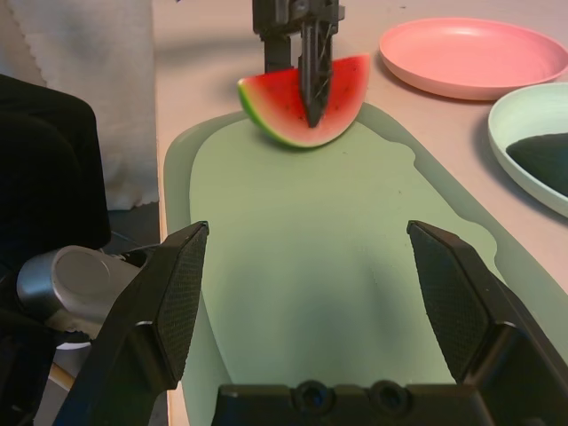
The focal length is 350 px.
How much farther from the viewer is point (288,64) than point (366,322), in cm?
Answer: 14.1 cm.
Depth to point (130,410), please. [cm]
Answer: 7.4 cm.
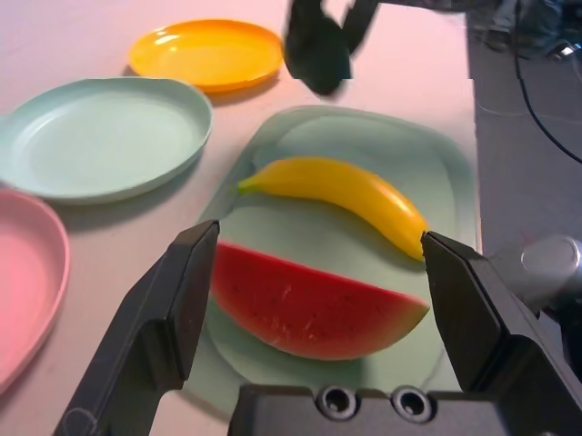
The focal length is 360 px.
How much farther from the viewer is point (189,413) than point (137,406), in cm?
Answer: 12.5 cm.
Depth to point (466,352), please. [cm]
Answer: 9.3 cm.
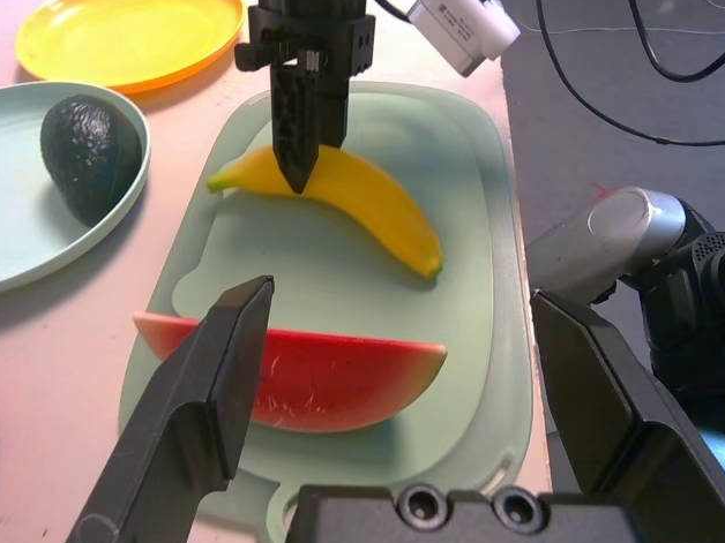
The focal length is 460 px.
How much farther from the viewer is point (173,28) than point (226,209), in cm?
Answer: 12.6 cm.
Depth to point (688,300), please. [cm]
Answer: 41.9 cm.
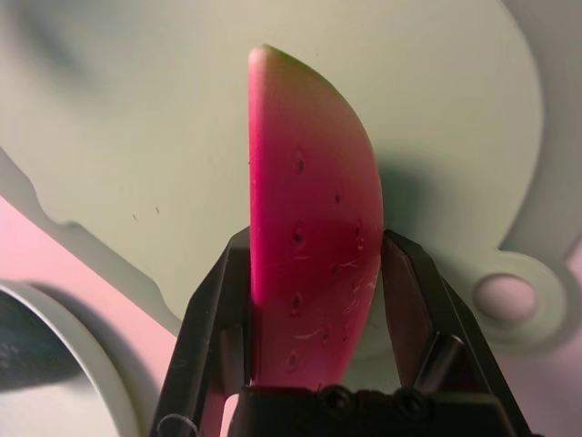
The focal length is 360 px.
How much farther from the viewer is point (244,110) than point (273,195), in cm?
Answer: 7.7 cm.
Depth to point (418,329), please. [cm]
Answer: 9.0 cm.
